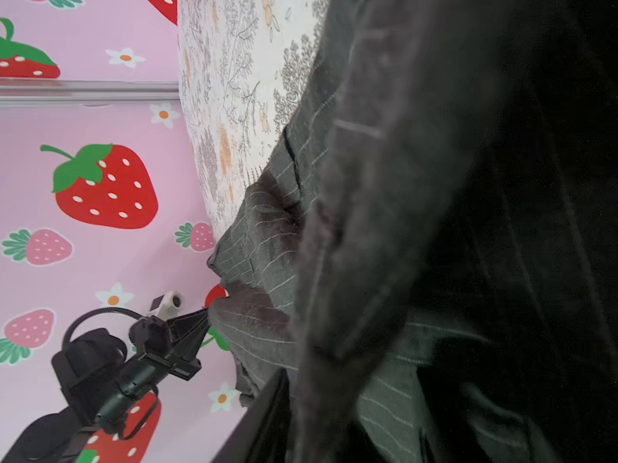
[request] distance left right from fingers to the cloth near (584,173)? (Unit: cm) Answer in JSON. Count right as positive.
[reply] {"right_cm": 4.3}
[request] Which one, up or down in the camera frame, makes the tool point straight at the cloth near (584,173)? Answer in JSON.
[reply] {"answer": "up"}
